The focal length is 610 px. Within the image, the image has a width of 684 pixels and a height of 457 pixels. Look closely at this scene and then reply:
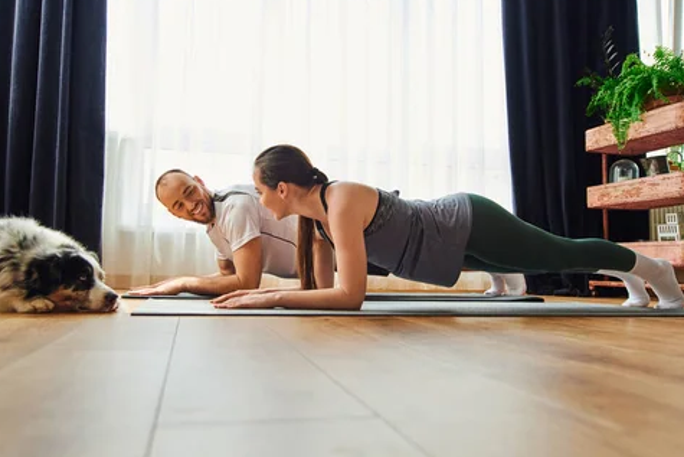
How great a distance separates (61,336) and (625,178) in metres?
3.74

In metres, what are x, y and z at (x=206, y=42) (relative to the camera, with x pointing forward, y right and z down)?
(3.76, -0.84, -1.16)

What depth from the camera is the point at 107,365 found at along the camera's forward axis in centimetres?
83

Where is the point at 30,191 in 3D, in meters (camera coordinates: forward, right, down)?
(3.33, -1.74, -0.21)

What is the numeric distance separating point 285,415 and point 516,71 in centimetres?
411

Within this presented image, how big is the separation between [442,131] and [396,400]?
3692 millimetres

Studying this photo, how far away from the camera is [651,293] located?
137 inches

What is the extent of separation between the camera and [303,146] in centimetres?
384

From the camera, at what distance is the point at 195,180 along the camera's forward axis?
2486 mm

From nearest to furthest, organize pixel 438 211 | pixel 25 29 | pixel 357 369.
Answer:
pixel 357 369
pixel 438 211
pixel 25 29

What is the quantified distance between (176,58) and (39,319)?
2559 millimetres

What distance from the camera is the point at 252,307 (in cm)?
185

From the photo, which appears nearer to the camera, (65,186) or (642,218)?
(65,186)

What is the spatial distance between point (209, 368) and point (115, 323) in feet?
2.37

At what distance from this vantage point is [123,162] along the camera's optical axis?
3.61m

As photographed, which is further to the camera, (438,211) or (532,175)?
(532,175)

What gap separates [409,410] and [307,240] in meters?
1.62

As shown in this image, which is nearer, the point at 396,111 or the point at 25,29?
the point at 25,29

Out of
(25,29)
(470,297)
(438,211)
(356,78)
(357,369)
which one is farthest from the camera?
(356,78)

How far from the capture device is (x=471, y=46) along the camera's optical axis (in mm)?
4284

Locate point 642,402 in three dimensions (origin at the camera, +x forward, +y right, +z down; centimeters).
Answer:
(65, 31, 18)

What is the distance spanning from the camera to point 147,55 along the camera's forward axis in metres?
3.67

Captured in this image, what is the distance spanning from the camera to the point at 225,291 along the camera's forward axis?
2.48m
